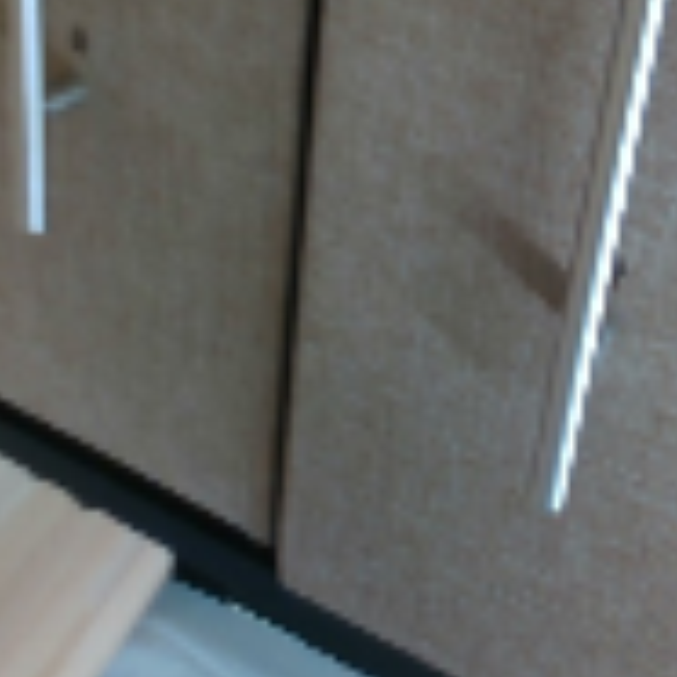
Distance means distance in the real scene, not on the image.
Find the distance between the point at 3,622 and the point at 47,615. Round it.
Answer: 0.05 meters.
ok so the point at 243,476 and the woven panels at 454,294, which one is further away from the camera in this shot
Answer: The point at 243,476.
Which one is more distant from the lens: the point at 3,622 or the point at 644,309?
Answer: The point at 3,622.
